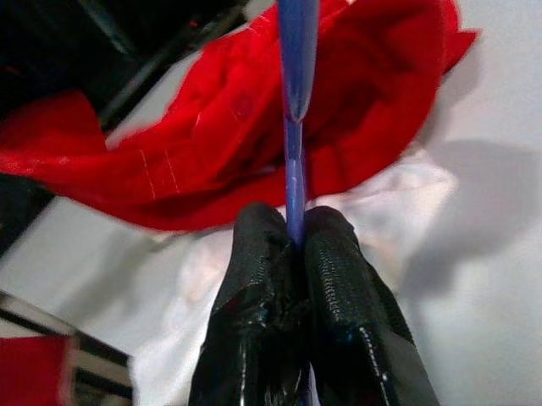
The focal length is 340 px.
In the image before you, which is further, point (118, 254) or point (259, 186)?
point (118, 254)

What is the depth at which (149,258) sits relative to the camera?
33.6 cm

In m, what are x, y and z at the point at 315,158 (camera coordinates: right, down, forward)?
(0.029, -0.028, 0.233)

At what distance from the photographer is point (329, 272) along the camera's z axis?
0.065m

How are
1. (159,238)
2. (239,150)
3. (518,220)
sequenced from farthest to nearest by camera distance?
(159,238)
(239,150)
(518,220)

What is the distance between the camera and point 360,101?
0.697ft

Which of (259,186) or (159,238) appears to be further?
(159,238)

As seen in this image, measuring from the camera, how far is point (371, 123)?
0.217m

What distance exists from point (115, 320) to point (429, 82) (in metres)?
0.306

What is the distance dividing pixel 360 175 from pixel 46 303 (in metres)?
0.413

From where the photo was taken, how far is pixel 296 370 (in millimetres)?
62

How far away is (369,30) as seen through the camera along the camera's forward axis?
6.69 inches

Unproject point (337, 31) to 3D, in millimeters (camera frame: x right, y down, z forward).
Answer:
(32, -83, 169)

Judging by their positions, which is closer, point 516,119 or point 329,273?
point 329,273

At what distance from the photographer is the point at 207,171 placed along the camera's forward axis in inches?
9.86

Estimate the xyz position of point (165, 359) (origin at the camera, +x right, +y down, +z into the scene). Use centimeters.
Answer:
(-6.1, 9.1, 19.5)

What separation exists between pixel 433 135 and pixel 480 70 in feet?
0.214

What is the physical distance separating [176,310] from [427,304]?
0.168 m

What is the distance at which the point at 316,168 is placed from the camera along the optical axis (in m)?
0.232

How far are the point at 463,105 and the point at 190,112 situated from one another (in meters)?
0.208

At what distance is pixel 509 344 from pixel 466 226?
0.192ft

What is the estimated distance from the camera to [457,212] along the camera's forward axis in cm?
18.0

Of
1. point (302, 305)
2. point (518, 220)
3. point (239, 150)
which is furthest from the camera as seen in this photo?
point (239, 150)
